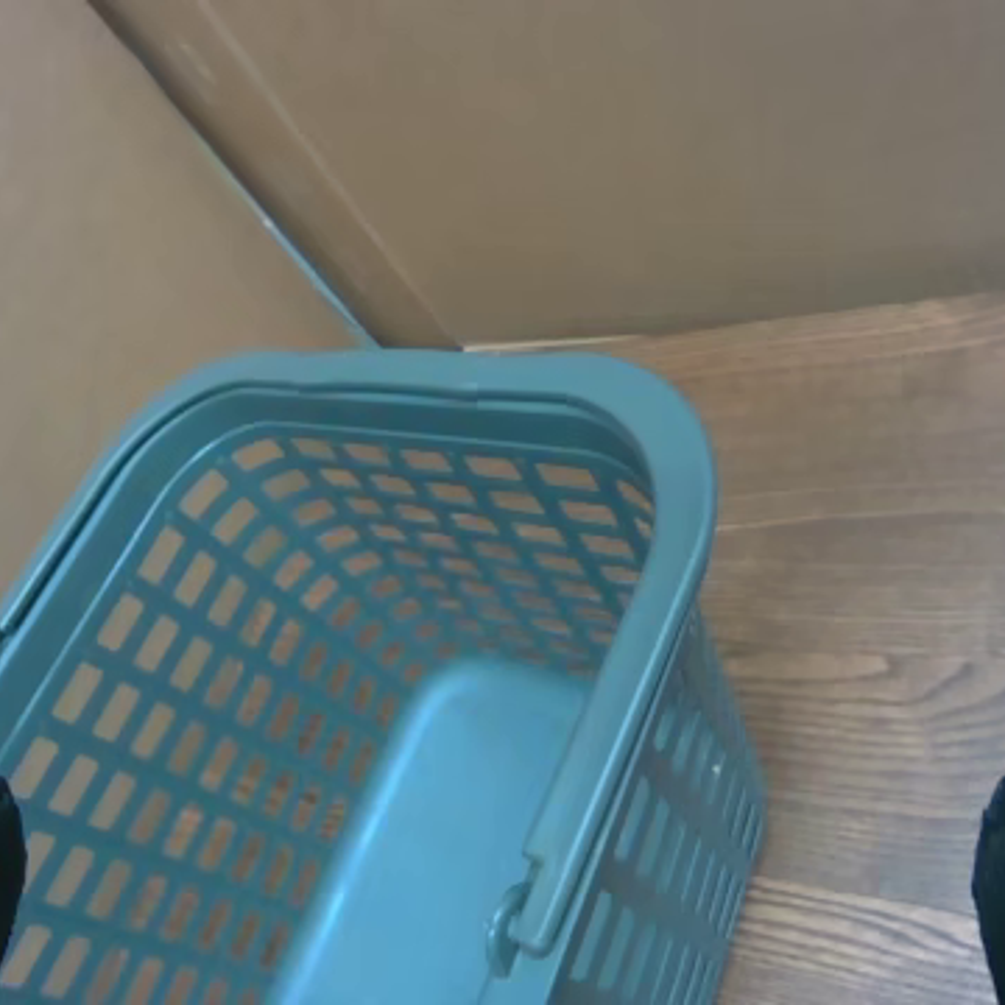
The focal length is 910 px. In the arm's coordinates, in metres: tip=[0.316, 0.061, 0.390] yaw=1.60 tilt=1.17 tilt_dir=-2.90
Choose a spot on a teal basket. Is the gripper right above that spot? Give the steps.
Teal basket: at (682, 503)
Where the gripper would land: below the picture
Offset right in the picture ~ 0.005 m
Offset up in the picture ~ 0.125 m
Picture right, in the arm's axes = (cos(yaw), sin(yaw)) = (cos(1.60), sin(1.60)) = (-0.029, 1.000)
Picture up, in the arm's axes = (-sin(yaw), cos(yaw)) = (-1.000, -0.029)
Move = offset right * picture right + offset up * picture up = 0.005 * (-0.029, 1.000) + 0.125 * (-1.000, -0.029) = (-0.125, 0.001) m
New position = tip + move = (0.316, 0.061) + (-0.125, 0.001) = (0.191, 0.062) m
Distance to move = sqrt((-0.125)**2 + 0.001**2) = 0.125 m
Lined up (within 0.02 m)? 0.125 >= 0.02, so no
